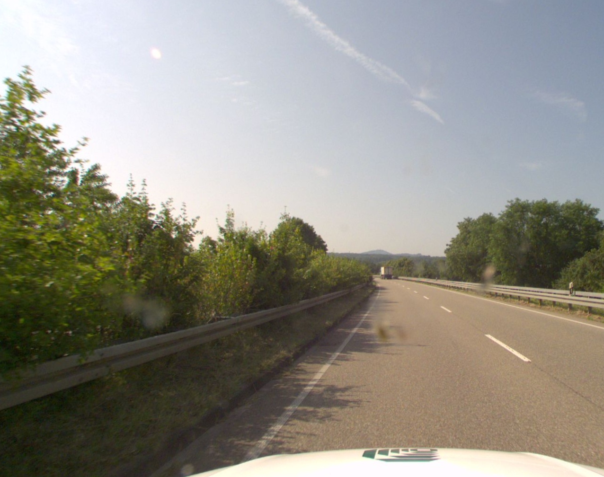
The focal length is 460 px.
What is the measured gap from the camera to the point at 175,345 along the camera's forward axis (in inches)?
255

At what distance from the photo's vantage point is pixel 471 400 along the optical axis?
5.31m

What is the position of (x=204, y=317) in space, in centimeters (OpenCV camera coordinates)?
(-150, 128, 777)

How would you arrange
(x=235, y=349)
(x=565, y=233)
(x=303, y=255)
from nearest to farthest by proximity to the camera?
(x=235, y=349) → (x=303, y=255) → (x=565, y=233)

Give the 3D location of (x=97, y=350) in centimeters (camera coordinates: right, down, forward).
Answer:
(-165, 94, 419)

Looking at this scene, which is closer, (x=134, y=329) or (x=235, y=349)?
(x=134, y=329)

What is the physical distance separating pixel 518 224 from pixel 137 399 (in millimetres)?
74128

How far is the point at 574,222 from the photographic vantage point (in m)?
64.2

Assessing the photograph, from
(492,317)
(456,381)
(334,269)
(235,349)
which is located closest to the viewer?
(456,381)

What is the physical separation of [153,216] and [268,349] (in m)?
3.13

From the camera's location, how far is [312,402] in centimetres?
570

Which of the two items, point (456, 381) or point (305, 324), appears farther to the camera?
point (305, 324)

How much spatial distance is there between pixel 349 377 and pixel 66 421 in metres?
3.85

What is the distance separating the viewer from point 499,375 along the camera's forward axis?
257 inches

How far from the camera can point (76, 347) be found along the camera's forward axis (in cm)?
415

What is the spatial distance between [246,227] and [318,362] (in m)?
4.50

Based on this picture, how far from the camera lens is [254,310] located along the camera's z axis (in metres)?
10.6

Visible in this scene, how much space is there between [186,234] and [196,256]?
0.68 m

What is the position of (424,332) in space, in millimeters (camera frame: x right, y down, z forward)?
(3470, 2602, 12361)

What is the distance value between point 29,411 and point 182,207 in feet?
12.5

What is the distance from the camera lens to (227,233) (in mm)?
11198

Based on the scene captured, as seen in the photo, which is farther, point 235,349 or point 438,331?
point 438,331

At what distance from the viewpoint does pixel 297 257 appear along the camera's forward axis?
13.2 meters
